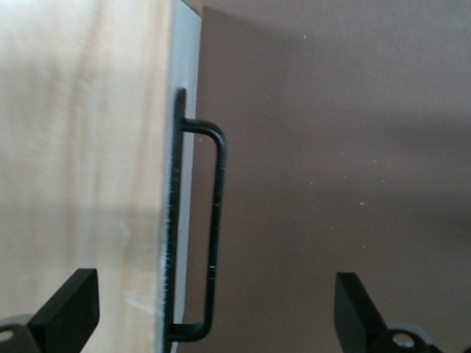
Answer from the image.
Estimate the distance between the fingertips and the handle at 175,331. about 149 millimeters
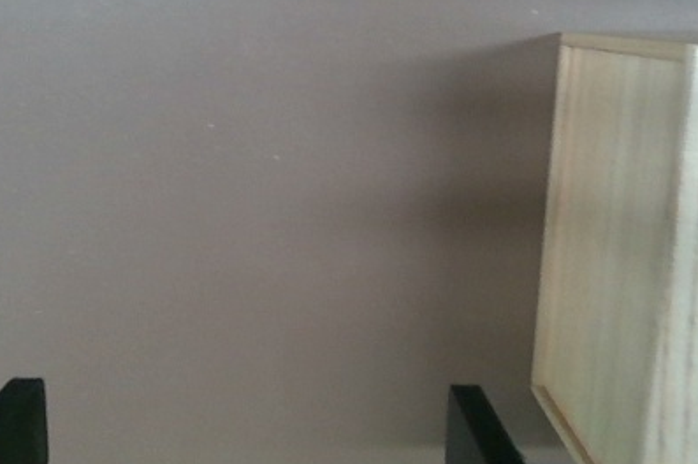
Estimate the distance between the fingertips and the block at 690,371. about 385 millimeters
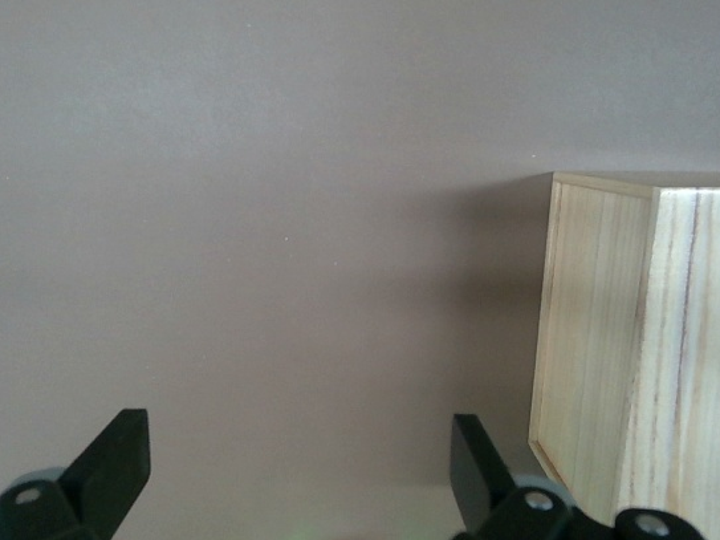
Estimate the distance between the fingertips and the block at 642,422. about 378 millimeters
